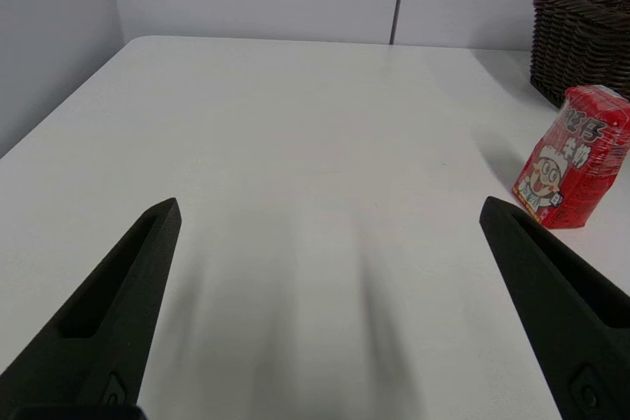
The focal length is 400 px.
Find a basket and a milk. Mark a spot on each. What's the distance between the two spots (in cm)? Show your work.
Basket: pixel (616, 49), depth ≈ 35.6 cm
Milk: pixel (579, 158), depth ≈ 25.3 cm
Gap in the image plane ≈ 15.6 cm
Depth gap = 35.6 - 25.3 = 10.3 cm
Distance = sqrt(gap in the image plane^2 + depth gap^2) = sqrt(15.6^2 + 10.3^2) = 18.7 cm
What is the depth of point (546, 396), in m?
0.19
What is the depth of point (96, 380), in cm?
6.7
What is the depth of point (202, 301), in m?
0.23
